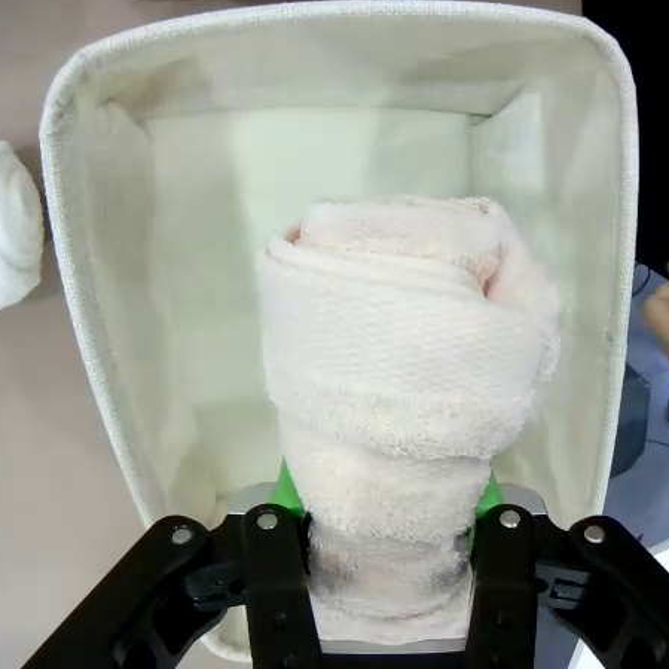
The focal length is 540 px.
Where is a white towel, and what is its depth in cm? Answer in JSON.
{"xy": [409, 308], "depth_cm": 9.4}
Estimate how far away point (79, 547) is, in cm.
31.4
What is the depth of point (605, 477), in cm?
26.3
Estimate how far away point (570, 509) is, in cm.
28.7
